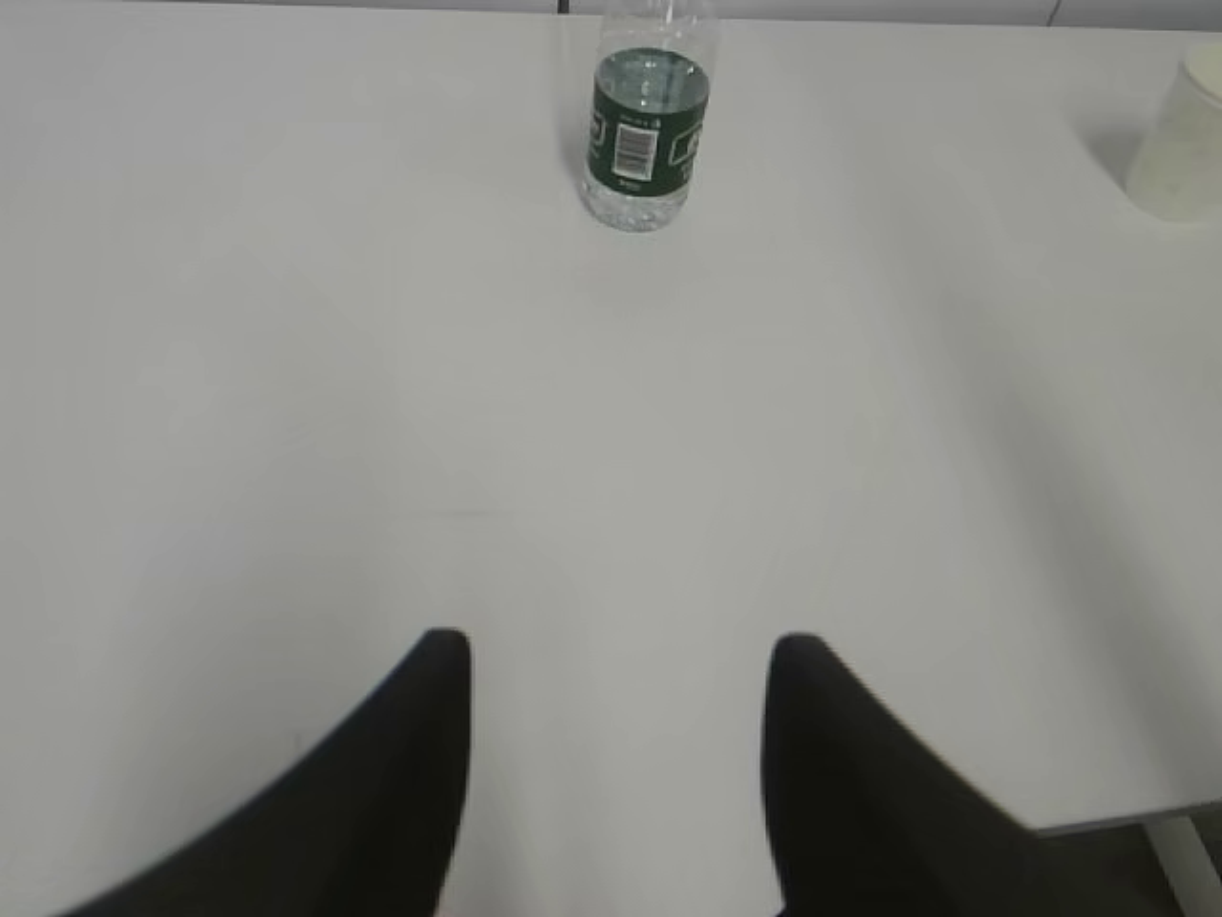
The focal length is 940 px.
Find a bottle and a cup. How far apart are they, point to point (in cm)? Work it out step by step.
Bottle: pixel (659, 42), depth ≈ 46.7 cm
Cup: pixel (1173, 182), depth ≈ 57.1 cm
Gap in the image plane ≈ 31.7 cm
Depth gap = 57.1 - 46.7 = 10.4 cm
Distance = √(gap in the image plane² + depth gap²) = √(31.7² + 10.4²) = 33.4 cm
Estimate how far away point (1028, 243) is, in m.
0.559
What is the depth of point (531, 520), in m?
0.419
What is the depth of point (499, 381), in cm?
46.8
